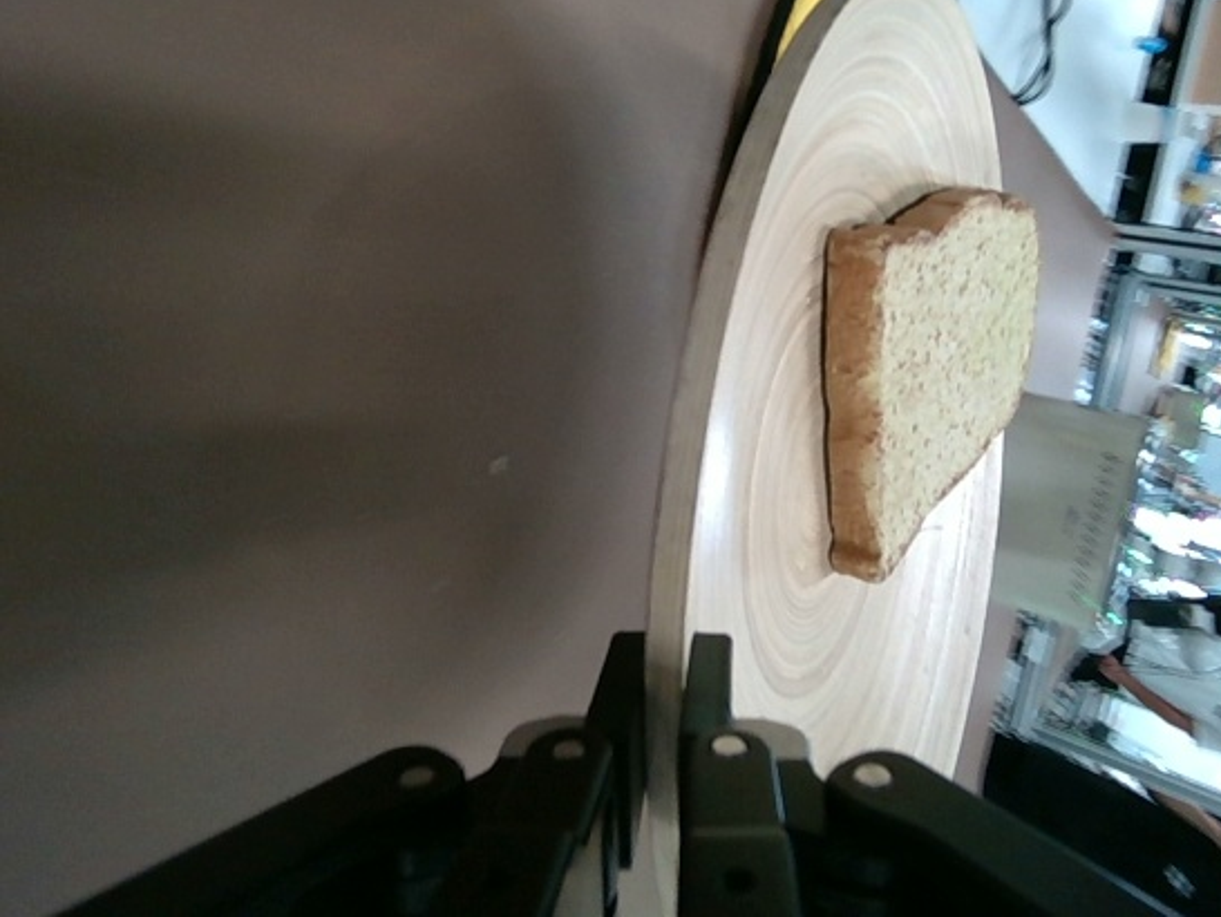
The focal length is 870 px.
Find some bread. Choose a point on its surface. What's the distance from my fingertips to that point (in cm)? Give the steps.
Where the fingertips would meet: pixel (668, 717), depth ≈ 16.4 cm
Bread: pixel (929, 370), depth ≈ 25.7 cm
Ahead = object depth - fingertip depth = 25.7 - 16.4 = 9.3 cm
Right of the fingertips ≈ 7.1 cm
Down from the fingertips ≈ -6.8 cm
Straight-line distance = sqrt(ahead^2 + right^2 + down^2) = sqrt(9.3^2 + 7.1^2 + (-6.8)^2) = 13.5 cm
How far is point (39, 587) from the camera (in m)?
0.208
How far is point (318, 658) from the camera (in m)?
0.283
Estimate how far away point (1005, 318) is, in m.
0.299
